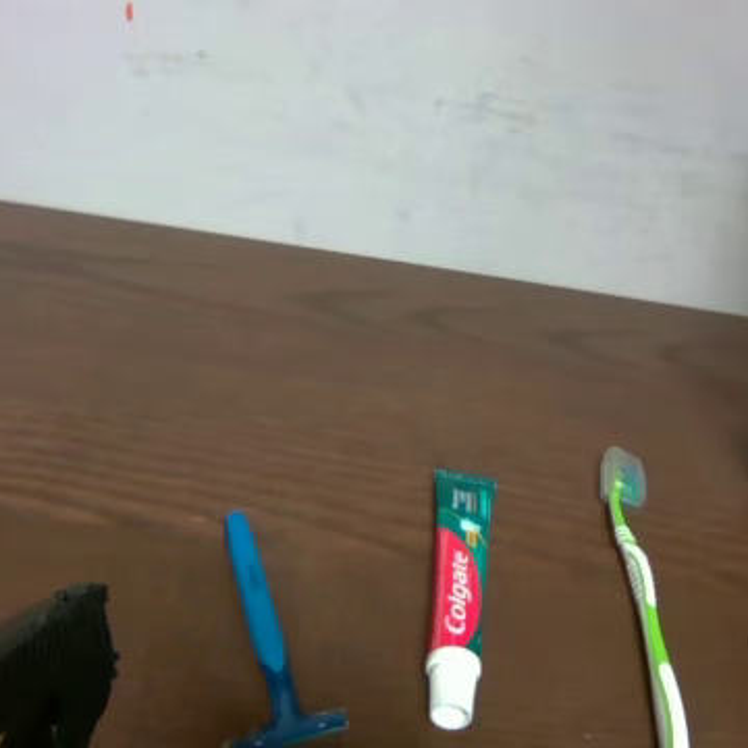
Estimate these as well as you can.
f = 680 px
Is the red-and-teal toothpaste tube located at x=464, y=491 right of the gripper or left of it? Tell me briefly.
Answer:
Easy: right.
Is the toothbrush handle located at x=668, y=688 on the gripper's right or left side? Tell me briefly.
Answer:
Looks like right.
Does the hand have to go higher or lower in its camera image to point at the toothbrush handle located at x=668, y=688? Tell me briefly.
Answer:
In the picture, down.
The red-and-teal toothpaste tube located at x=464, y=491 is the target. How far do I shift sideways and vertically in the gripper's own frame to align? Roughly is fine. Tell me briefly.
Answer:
Go 2 centimeters to the right and 14 centimeters down.
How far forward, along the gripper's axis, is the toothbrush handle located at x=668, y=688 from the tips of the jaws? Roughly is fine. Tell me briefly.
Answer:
Around 12 centimeters to go.
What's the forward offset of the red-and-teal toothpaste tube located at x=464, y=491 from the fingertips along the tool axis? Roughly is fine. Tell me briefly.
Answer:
22 centimeters more.
